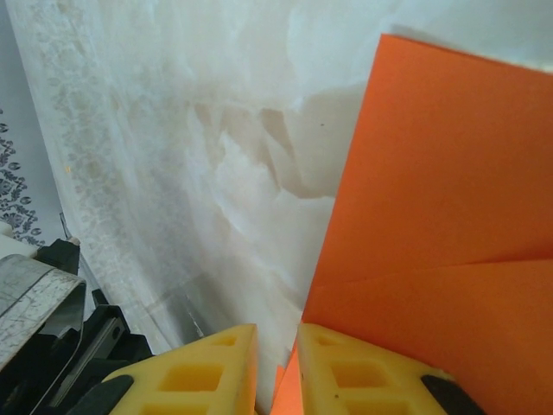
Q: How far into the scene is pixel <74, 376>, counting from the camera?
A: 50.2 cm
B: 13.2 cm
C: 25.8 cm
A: B
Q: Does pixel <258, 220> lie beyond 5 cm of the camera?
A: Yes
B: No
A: A
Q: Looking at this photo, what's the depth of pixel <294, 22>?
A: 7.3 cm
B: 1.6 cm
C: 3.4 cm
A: A
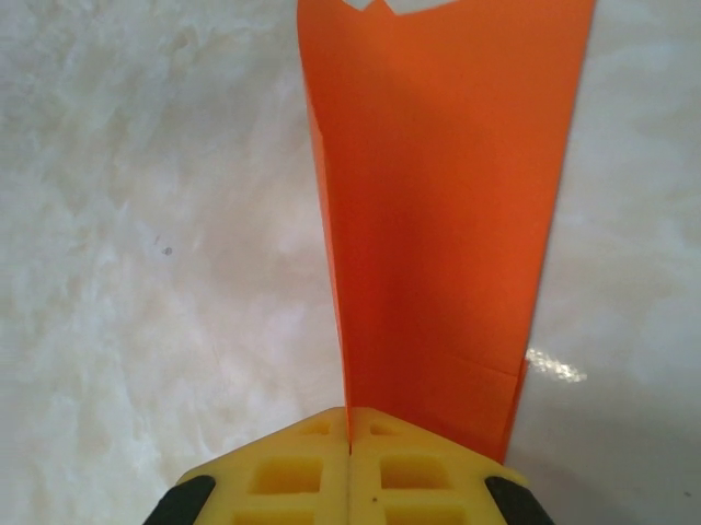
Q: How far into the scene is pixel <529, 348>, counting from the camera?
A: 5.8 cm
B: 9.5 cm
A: B
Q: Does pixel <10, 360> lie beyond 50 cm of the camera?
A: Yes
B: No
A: B
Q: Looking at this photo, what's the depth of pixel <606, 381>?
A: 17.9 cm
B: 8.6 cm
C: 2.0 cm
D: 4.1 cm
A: B
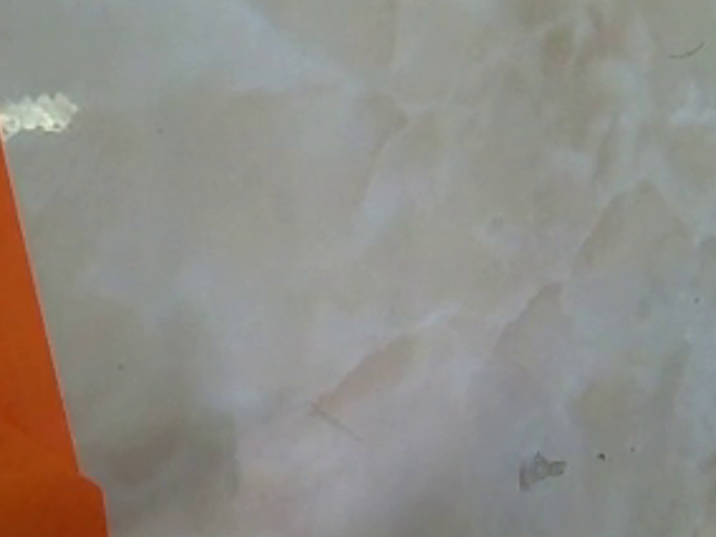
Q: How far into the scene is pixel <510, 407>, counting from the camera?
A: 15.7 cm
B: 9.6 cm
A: A
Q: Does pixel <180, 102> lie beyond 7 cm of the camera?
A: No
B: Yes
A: B
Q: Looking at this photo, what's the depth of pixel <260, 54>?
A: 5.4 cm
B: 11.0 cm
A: B
